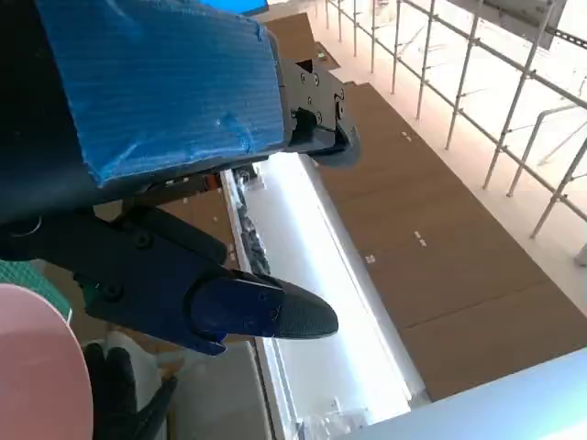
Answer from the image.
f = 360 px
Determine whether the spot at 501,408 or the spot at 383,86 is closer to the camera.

spot at 501,408

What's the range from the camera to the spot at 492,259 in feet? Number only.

7.9

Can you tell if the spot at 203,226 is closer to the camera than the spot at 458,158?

yes

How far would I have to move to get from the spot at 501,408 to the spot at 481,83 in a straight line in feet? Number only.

10.6

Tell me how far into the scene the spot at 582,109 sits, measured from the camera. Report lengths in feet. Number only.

8.6

